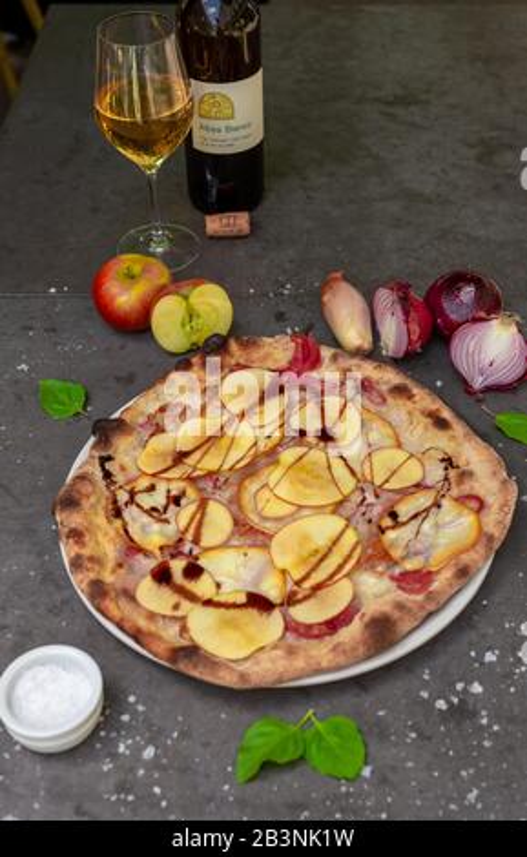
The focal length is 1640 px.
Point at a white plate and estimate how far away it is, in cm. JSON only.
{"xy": [320, 677], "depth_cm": 111.8}
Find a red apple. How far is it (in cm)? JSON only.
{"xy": [128, 290], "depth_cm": 139.6}
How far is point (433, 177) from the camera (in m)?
1.619
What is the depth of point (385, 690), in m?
1.143
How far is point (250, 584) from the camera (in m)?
1.173
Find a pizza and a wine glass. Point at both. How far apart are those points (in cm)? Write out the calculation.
Pizza: pixel (281, 511), depth: about 121.5 cm
Wine glass: pixel (144, 117), depth: about 136.3 cm
Gap across the image: about 33.9 cm
Depth gap = 136.3 - 121.5 = 14.8 cm
Straight-line distance = sqrt(gap across the image^2 + depth gap^2) = sqrt(33.9^2 + 14.8^2) = 37.0 cm
